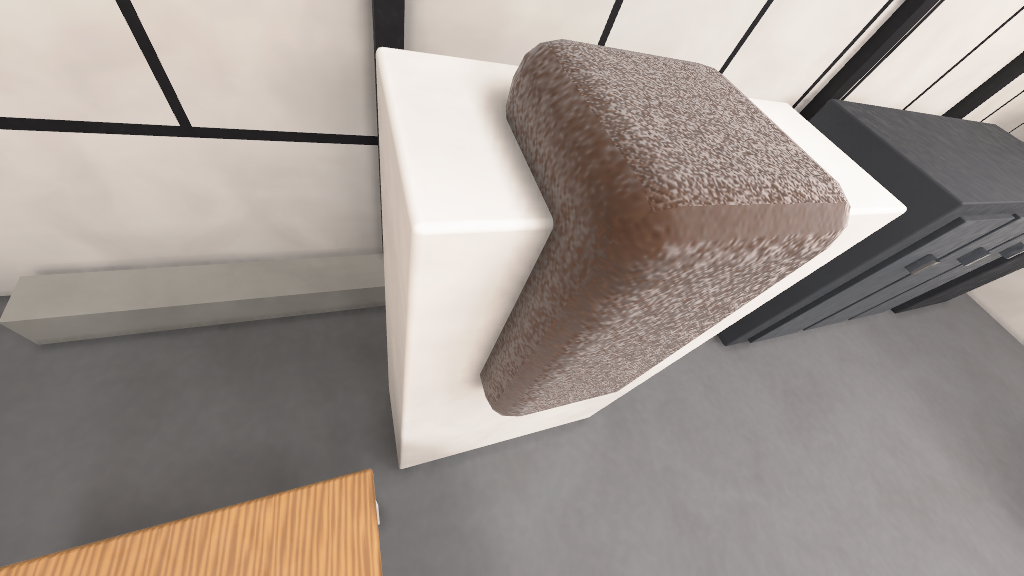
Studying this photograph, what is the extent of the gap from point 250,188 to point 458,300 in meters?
1.38

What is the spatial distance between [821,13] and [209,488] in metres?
3.00

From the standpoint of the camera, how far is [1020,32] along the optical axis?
1920 millimetres

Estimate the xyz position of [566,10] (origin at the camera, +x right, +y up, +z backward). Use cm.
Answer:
(18.0, 91.5, -119.0)

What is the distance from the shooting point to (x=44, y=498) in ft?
3.87

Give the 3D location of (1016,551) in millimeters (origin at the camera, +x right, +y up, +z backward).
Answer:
(2842, -1484, -2033)

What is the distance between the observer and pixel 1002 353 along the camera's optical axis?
3.14 metres

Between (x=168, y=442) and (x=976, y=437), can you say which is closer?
(x=168, y=442)

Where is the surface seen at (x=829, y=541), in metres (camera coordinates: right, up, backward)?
(1.569, -1.253, -1.784)

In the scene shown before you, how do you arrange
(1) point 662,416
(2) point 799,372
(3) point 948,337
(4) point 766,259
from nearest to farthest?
(4) point 766,259, (1) point 662,416, (2) point 799,372, (3) point 948,337

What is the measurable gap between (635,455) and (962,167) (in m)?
1.96

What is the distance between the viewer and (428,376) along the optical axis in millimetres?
663

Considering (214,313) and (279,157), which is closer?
(279,157)

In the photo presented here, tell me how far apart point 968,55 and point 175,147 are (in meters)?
3.75

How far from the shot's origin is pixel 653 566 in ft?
5.00

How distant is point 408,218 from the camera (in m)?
0.35

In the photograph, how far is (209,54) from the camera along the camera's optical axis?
101.8cm

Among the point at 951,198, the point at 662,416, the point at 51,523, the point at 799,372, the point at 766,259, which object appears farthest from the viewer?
the point at 799,372

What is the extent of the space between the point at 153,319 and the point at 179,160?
69.7 centimetres

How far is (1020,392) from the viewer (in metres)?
2.89

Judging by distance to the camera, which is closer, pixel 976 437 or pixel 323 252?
pixel 323 252

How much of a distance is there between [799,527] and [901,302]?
2.11 metres

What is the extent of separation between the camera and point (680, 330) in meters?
0.52
